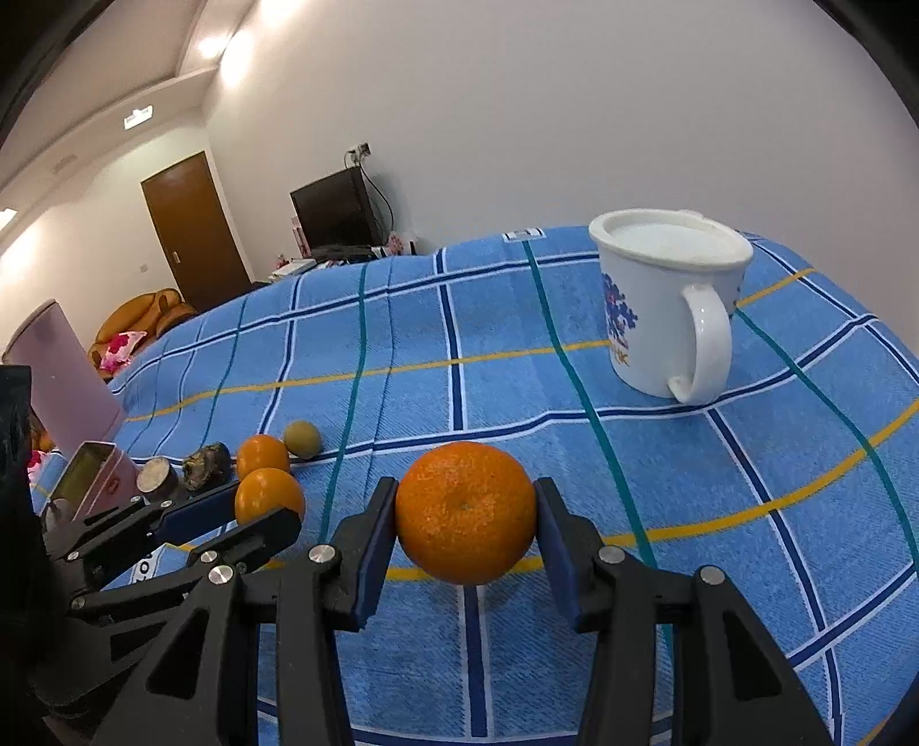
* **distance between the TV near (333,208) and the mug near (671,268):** 77 in.
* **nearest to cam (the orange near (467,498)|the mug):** The orange.
